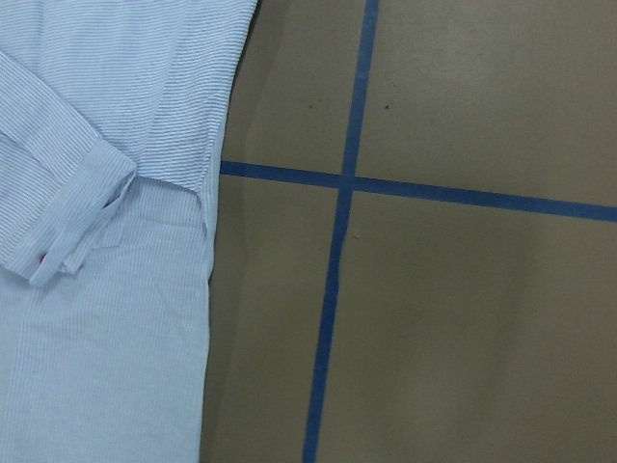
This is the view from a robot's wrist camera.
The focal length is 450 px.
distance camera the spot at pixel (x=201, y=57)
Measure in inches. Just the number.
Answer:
12.8
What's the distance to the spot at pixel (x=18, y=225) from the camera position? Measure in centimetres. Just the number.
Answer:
33.2
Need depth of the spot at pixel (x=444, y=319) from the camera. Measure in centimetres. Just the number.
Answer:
30.4
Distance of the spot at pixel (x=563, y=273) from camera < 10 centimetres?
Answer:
No.
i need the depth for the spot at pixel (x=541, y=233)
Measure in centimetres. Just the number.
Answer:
30.1
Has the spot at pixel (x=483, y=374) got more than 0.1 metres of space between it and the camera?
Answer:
Yes.
